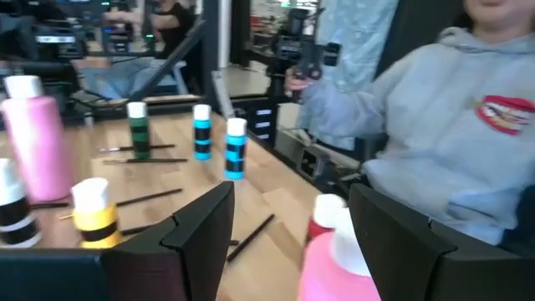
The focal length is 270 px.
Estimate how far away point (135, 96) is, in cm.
67.0
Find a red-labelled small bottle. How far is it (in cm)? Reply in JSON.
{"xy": [322, 219], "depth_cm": 25.0}
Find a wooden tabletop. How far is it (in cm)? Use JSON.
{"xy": [276, 196], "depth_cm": 42.5}
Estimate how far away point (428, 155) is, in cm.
62.4
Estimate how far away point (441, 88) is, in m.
0.611
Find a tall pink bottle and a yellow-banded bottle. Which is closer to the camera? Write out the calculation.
Tall pink bottle: pixel (38, 138), depth ≈ 33.0 cm
Yellow-banded bottle: pixel (94, 213), depth ≈ 24.0 cm
Comparison: 24.0 < 33.0
Closer: yellow-banded bottle
